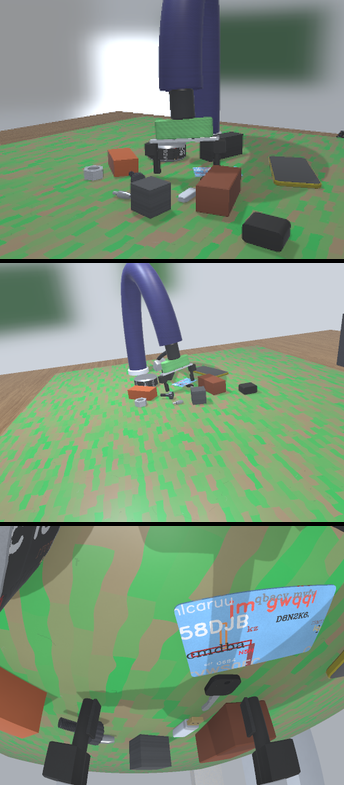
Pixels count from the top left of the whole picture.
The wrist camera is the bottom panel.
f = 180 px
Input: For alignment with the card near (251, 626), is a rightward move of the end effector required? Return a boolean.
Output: true
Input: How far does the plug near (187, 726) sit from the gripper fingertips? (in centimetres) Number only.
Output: 6.6
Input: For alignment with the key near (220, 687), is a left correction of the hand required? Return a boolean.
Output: false
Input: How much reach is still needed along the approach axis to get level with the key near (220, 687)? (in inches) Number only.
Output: 0.4
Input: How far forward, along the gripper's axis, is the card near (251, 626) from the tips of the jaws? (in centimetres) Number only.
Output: 0.9
